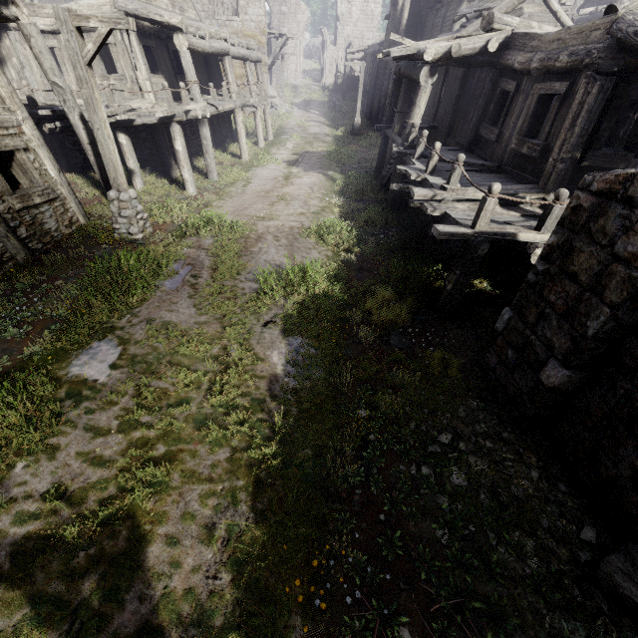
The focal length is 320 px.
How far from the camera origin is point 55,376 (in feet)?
15.9

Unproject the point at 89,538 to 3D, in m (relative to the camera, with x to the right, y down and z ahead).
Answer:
(-2.29, 2.19, 3.18)

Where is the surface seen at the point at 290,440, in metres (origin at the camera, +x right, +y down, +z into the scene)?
(-0.37, 1.60, 4.20)

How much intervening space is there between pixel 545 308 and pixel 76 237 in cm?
1082

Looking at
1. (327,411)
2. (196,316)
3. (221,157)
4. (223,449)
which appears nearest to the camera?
(223,449)

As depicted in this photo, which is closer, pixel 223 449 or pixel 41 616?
pixel 41 616

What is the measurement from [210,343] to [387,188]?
11.7 metres

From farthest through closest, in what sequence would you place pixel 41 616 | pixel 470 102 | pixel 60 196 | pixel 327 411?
1. pixel 470 102
2. pixel 60 196
3. pixel 327 411
4. pixel 41 616

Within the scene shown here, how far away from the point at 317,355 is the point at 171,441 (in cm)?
250

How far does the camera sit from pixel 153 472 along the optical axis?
12.2 feet

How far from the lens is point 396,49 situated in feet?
33.7

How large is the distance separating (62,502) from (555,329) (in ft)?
19.9

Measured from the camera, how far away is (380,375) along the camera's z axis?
17.2 feet

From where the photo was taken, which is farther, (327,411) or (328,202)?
(328,202)

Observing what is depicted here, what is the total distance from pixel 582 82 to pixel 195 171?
49.2 ft

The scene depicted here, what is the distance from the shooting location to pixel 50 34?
12219mm

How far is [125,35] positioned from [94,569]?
644 inches

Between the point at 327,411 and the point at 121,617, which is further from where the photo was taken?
the point at 327,411

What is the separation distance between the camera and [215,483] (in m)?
3.68

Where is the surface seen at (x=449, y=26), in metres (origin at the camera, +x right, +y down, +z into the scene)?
(7.94, -17.86, 19.47)

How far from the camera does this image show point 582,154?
702cm

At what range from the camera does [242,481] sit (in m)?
3.70

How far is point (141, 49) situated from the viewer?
1229cm
